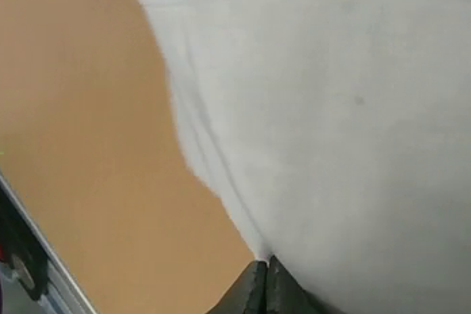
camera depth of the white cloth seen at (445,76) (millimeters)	93
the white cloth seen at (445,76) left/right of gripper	right
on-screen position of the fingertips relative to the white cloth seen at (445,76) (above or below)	below
